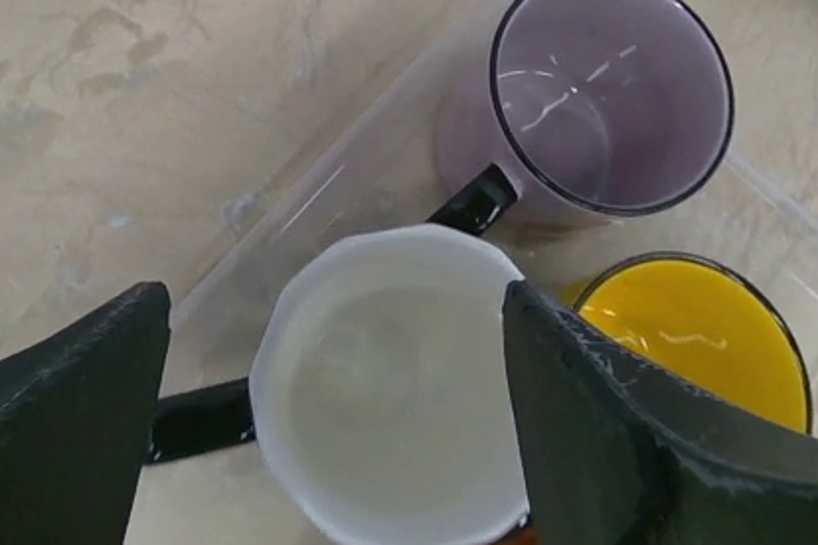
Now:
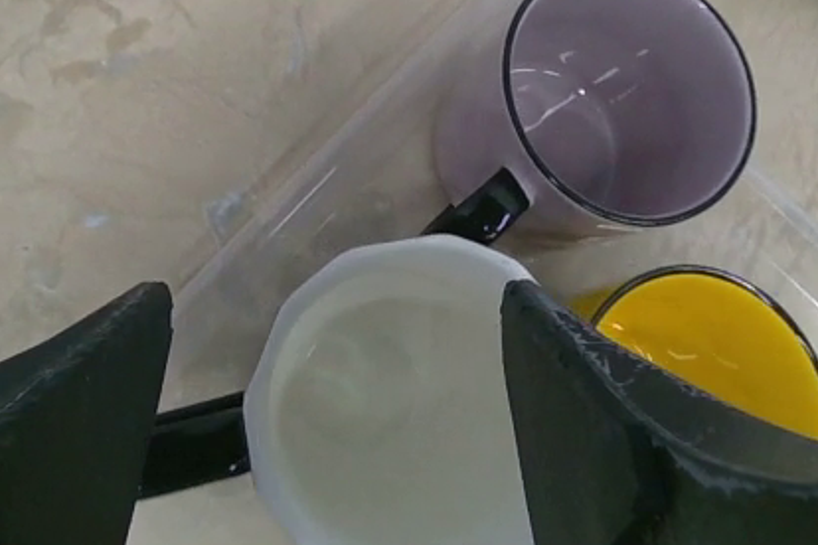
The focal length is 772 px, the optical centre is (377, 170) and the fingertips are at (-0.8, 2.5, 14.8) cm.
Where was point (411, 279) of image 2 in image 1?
[405, 268]
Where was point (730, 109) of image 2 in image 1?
[710, 102]
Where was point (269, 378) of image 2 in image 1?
[272, 362]
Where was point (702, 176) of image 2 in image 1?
[686, 167]
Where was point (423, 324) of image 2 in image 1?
[417, 310]
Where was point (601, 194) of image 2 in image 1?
[594, 188]
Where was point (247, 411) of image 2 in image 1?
[253, 394]
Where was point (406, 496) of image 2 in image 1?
[399, 465]
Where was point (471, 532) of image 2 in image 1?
[464, 492]
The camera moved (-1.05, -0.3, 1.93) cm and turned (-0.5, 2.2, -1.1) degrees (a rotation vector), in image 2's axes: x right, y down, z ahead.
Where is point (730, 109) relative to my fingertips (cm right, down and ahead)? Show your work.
Same point in image 1: (710, 102)
Lens distortion: small
Corrected for the turn = (710, 102) rotated by (0.5, -2.2, 1.1) degrees = (677, 102)
Shift in x = 677 - 730 = -53 px
Pixels from centre = 677 - 377 = 300 px
Depth = (focal length · move right - pixels from centre · move ahead) / shift = (772 · (-1.05) - 300 · 1.93) / (-53) = (-810.6 - 579) / (-53) = -1389.6 / (-53) = 26.2 cm
Right of the camera = (x - centre x) · depth / focal length = (730 - 377) · 26.2 / 772 = 12.0 cm
Down from the camera = (y - centre y) · depth / focal length = (109 - 170) · 26.2 / 772 = -2.1 cm
From the fingertips = (right, down, depth) - fingertips = (12.0, -2.1, 26.2) - (-0.8, 2.5, 14.8) = (12.8, -4.6, 11.4) cm
Between the fingers? no
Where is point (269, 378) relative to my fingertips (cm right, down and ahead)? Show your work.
Same point in image 1: (272, 362)
Lens distortion: small
Corrected for the turn = (272, 362) rotated by (0.5, -2.2, 1.1) degrees = (238, 354)
Shift in x = 238 - 269 = -31 px
Pixels from centre = 238 - 377 = -139 px
Depth = (focal length · move right - pixels from centre · move ahead) / shift = (772 · (-1.05) - (-139) · 1.93) / (-31) = (-810.6 - (-268.27)) / (-31) = -542.33 / (-31) = 17.5 cm
Right of the camera = (x - centre x) · depth / focal length = (269 - 377) · 17.5 / 772 = -2.4 cm
Down from the camera = (y - centre y) · depth / focal length = (378 - 170) · 17.5 / 772 = 4.7 cm
From the fingertips = (right, down, depth) - fingertips = (-2.4, 4.7, 17.5) - (-0.8, 2.5, 14.8) = (-1.6, 2.2, 2.7) cm
Between the fingers? no
